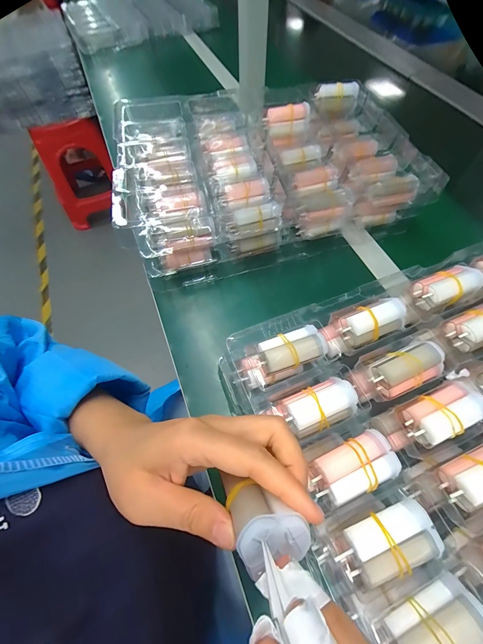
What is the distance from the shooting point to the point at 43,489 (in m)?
0.164

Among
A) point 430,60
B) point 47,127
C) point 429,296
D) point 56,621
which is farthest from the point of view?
point 430,60

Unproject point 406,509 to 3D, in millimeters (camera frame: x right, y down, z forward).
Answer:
(123, 140, 203)

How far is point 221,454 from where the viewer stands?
149 mm

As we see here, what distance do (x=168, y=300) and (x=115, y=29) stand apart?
623 millimetres

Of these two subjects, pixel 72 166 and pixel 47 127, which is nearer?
pixel 47 127

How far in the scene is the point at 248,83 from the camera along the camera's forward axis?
0.515 meters

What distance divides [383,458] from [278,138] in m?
0.432

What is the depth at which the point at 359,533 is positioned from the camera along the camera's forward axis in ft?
0.649

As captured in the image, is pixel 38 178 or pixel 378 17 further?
pixel 378 17

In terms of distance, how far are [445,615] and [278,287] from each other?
342 millimetres

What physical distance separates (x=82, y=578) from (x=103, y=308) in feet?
4.891

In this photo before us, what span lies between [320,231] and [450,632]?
1.262 ft

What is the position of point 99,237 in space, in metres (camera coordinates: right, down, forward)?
(-0.574, -0.341, 1.102)

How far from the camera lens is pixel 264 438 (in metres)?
0.168

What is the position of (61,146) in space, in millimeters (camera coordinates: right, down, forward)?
(-492, -479, 746)

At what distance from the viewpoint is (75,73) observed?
1.807ft

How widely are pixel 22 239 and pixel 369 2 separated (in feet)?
5.493

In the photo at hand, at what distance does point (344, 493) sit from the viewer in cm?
20.6

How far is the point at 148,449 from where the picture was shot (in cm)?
15.9

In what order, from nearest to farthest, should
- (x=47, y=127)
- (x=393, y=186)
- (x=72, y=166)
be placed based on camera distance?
1. (x=393, y=186)
2. (x=47, y=127)
3. (x=72, y=166)

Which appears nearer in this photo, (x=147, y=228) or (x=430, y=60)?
(x=147, y=228)

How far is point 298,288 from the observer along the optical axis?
1.372 ft
